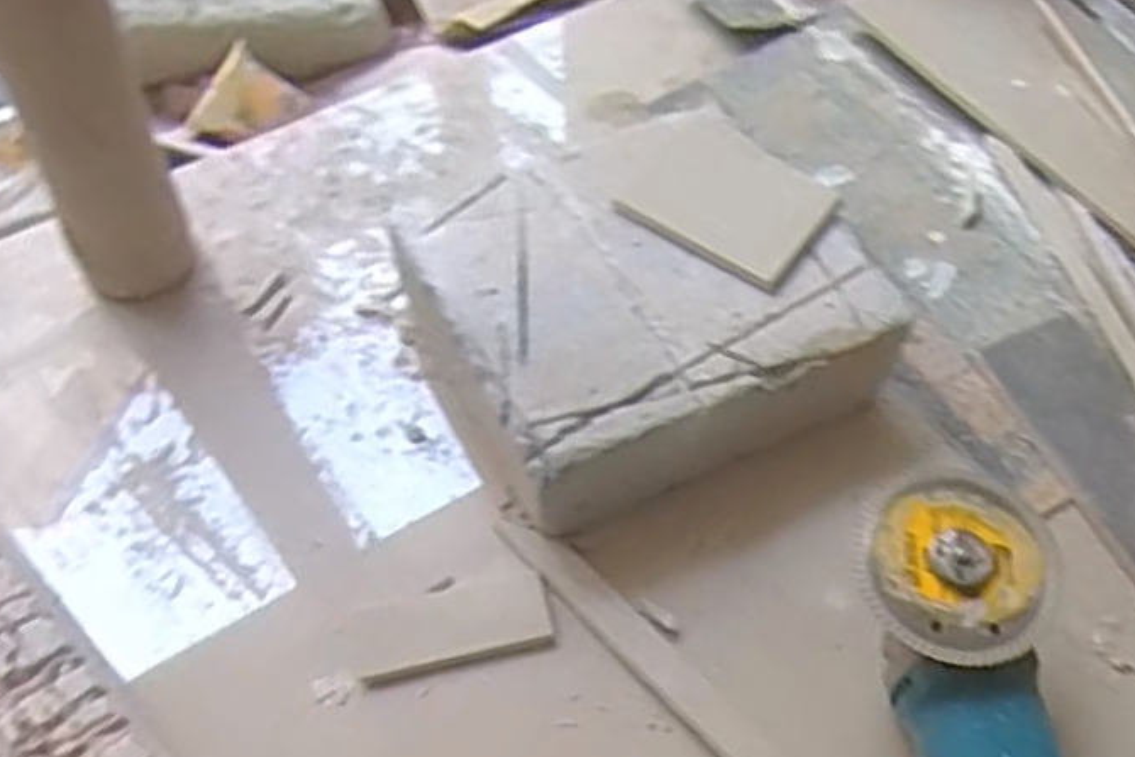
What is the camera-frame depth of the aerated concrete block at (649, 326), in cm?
64.2
